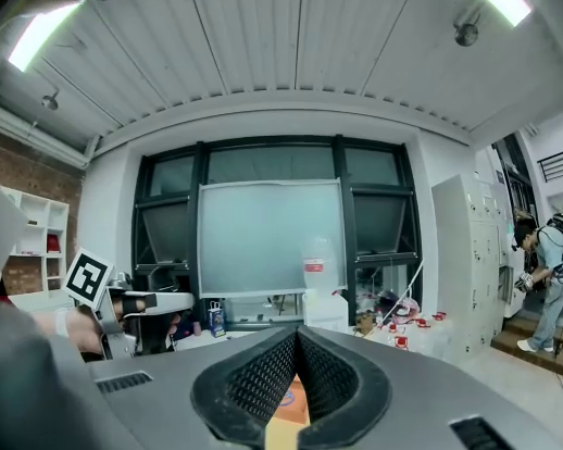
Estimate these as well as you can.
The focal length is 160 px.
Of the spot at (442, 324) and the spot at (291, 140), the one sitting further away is the spot at (291, 140).
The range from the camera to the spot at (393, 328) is 1.0 m.
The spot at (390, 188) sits 1.6 m from the camera.
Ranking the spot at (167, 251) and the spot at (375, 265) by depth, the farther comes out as the spot at (167, 251).
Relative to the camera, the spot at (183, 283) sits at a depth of 1.6 m.
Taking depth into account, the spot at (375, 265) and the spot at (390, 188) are 0.9 m apart.
